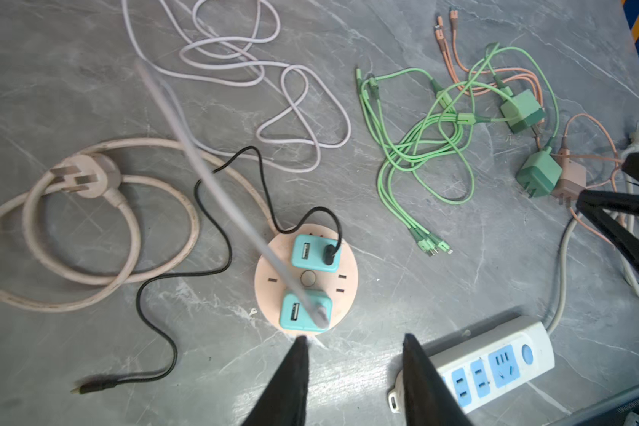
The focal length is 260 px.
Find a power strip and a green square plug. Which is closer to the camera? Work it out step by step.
Power strip: at (504, 357), depth: about 28.7 cm
Green square plug: at (539, 175), depth: about 34.2 cm
Comparison: 28.7 < 34.2
Closer to the camera: power strip
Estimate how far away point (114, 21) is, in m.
0.276
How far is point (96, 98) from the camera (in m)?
0.261
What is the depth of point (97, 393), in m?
0.225
